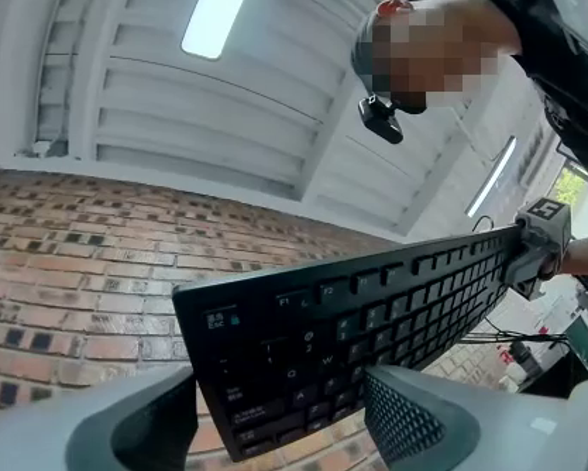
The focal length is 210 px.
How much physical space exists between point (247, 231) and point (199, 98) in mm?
981

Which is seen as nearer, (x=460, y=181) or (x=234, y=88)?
(x=234, y=88)

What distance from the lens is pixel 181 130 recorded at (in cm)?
125.0

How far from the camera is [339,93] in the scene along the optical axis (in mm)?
1453

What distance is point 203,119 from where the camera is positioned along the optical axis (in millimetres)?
1271

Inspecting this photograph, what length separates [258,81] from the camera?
125.7 cm

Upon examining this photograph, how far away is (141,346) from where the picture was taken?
34.6 cm

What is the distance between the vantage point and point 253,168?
1.59 meters

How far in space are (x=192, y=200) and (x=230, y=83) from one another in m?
0.84

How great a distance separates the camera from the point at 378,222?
2.44m

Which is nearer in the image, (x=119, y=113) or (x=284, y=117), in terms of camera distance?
(x=119, y=113)

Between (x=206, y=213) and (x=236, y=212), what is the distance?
16.8 cm

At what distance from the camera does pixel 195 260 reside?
643 millimetres

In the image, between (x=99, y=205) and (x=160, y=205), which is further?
(x=160, y=205)

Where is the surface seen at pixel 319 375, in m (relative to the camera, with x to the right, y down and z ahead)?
(0.012, 0.065, 0.086)

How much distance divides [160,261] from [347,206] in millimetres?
1850

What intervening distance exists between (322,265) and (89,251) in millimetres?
718

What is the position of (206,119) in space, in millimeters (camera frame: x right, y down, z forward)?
(-561, -779, 1279)

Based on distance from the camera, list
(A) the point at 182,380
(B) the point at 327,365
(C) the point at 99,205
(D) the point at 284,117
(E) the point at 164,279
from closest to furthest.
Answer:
1. (A) the point at 182,380
2. (B) the point at 327,365
3. (E) the point at 164,279
4. (C) the point at 99,205
5. (D) the point at 284,117

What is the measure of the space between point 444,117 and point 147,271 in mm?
2719

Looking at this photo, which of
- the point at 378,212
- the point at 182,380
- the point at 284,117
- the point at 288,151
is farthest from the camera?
the point at 378,212

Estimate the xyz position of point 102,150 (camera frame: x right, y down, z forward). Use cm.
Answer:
(-124.0, -60.7, 108.3)

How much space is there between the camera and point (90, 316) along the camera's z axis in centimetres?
33.6
